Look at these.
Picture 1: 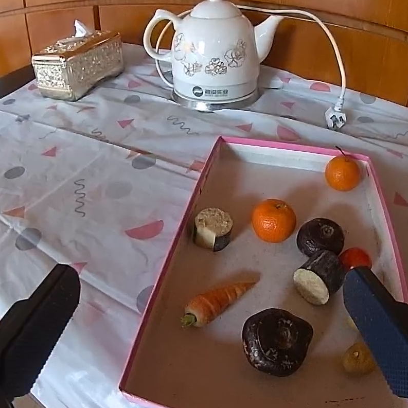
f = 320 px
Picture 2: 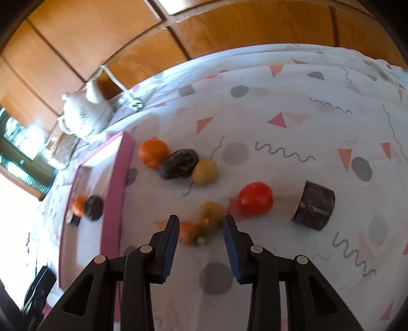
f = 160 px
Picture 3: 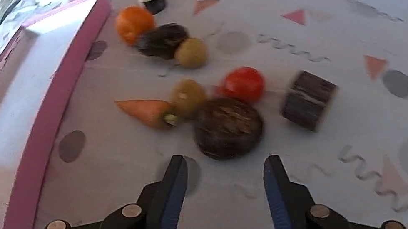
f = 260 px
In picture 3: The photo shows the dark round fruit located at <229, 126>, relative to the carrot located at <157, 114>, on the right.
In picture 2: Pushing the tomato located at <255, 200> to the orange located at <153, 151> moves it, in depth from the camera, farther
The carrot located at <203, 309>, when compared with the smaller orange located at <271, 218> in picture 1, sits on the left.
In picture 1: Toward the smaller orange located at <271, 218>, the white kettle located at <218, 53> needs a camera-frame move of 4.0 centimetres to the right, 21.9 centimetres down and 19.1 centimetres back.
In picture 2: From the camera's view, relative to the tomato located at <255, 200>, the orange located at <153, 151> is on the left.
